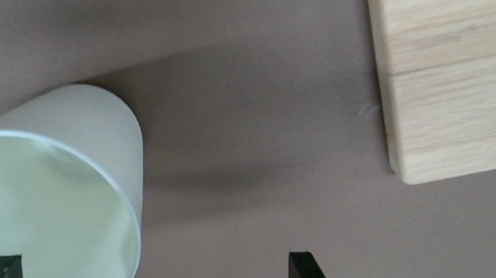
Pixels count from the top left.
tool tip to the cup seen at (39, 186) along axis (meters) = 0.05
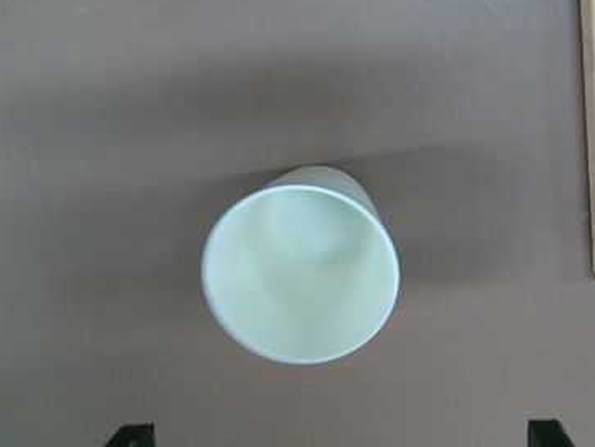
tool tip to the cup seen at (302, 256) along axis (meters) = 0.16
